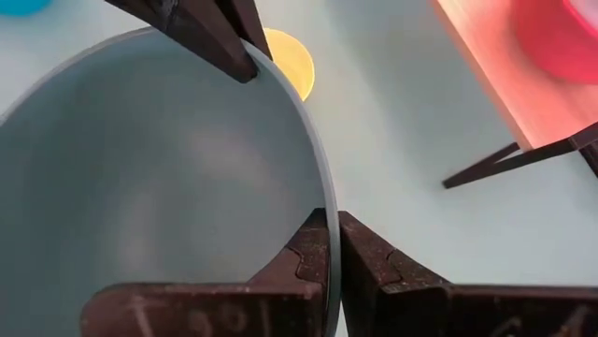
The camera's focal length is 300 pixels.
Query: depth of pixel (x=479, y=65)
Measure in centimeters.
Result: 28.0
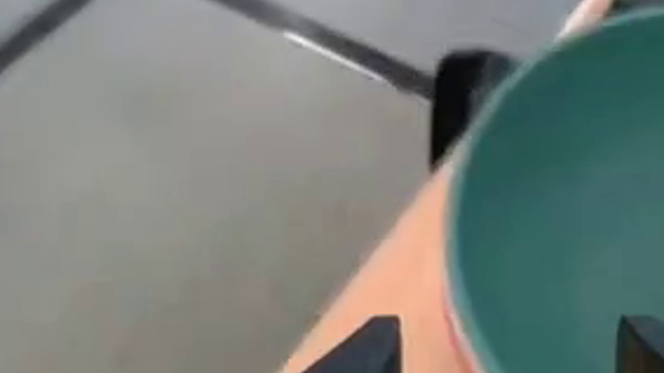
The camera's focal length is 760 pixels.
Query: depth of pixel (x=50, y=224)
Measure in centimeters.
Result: 153.6
